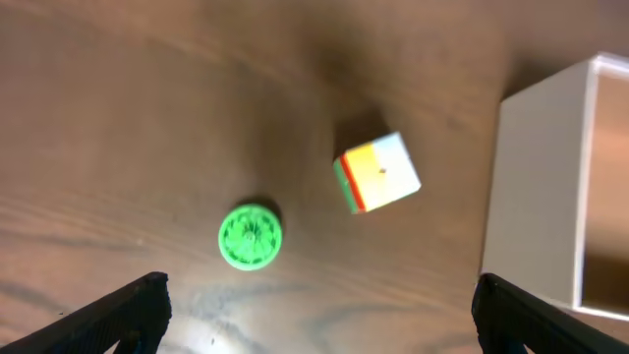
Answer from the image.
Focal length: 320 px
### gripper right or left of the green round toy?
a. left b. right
b. right

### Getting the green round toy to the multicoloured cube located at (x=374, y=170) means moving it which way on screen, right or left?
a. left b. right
b. right

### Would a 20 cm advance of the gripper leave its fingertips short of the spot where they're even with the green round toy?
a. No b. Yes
a. No

